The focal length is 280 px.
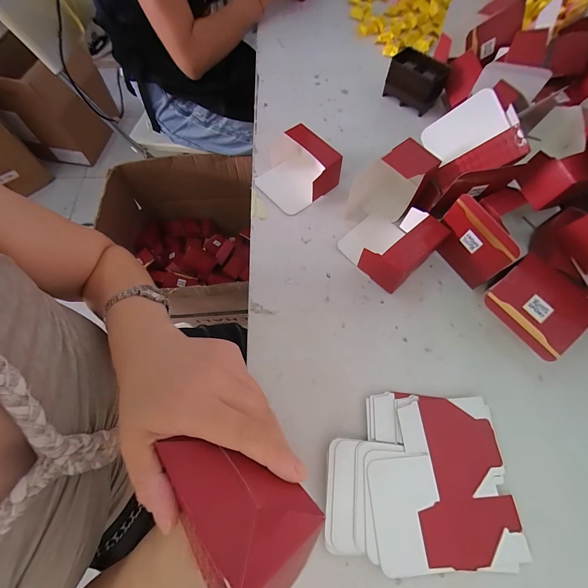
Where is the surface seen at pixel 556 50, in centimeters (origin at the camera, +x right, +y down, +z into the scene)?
(41.5, -38.6, 44.8)

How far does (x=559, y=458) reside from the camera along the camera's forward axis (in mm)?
311

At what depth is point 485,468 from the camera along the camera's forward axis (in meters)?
0.302

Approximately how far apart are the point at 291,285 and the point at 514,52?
0.517 metres

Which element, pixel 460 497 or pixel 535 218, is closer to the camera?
pixel 460 497

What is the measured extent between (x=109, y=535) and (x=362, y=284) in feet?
1.477

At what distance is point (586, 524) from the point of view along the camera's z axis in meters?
0.287

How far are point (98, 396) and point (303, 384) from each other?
0.666ft

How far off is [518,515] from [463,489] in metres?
0.056

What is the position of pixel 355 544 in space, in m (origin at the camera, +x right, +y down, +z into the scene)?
(0.058, 0.238, 0.273)

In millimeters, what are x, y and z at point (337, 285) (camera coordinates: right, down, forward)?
(60, -12, 390)

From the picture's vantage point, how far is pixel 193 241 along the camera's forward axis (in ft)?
3.528

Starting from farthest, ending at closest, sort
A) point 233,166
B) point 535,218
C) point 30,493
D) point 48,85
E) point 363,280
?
point 48,85 → point 233,166 → point 535,218 → point 363,280 → point 30,493

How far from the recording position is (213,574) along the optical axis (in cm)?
14.8

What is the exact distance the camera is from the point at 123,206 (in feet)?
3.343

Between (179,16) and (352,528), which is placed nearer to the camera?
(352,528)

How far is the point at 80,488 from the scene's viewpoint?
0.693ft

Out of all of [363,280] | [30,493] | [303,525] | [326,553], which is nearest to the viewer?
[303,525]

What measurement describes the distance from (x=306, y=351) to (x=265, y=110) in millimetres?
460

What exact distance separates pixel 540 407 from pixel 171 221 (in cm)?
112.6

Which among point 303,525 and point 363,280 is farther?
point 363,280

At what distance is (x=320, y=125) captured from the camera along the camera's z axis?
49.8cm

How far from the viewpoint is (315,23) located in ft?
2.141
